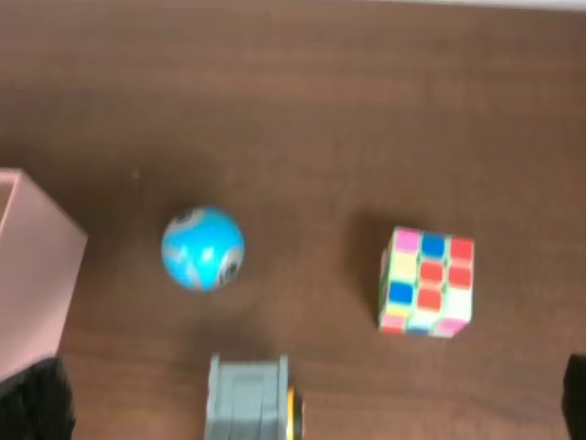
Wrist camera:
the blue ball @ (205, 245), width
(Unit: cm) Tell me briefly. Just about 5.7 centimetres.
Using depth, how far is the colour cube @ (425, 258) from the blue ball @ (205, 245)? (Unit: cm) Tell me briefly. Roughly 15.2 centimetres in a straight line.
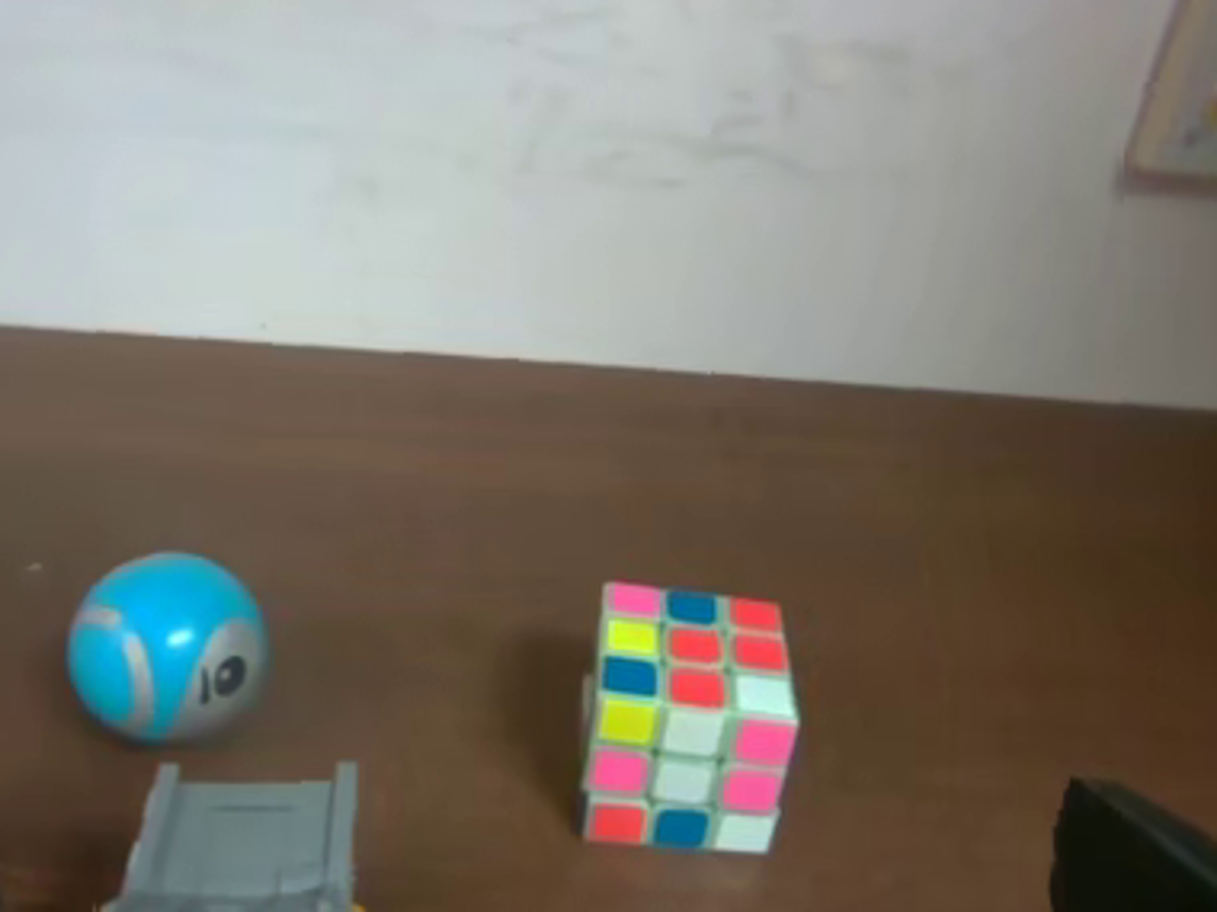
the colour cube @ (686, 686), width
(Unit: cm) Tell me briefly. Just about 5.7 centimetres.
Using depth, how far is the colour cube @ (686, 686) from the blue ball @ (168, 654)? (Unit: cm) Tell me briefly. Roughly 15.1 centimetres in a straight line.
